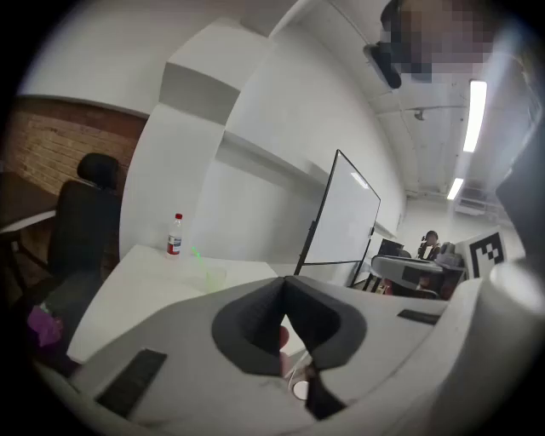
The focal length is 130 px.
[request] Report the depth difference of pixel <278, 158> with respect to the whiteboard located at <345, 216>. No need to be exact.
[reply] Approx. -18 cm.
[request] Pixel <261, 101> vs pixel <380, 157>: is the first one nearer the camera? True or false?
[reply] True.
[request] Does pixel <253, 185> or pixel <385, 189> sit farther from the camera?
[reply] Pixel <385, 189>.
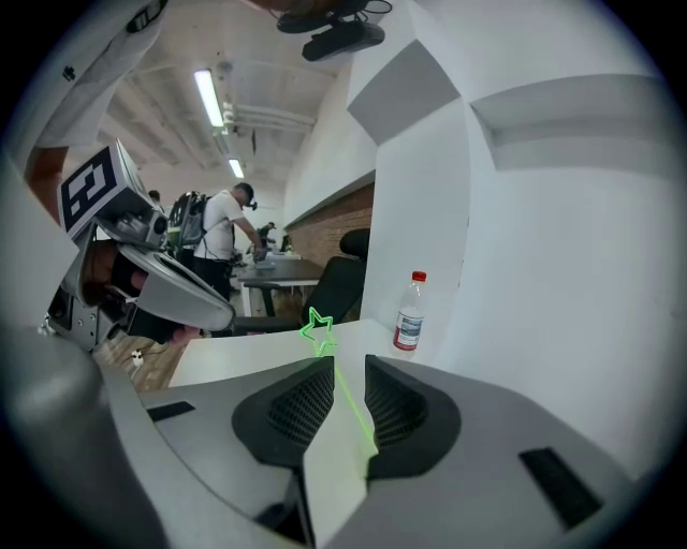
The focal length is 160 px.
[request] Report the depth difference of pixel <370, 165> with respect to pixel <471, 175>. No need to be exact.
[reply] Approx. 43 cm.
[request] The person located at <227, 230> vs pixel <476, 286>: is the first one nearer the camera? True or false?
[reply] False.
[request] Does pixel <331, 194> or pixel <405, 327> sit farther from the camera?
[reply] Pixel <331, 194>.
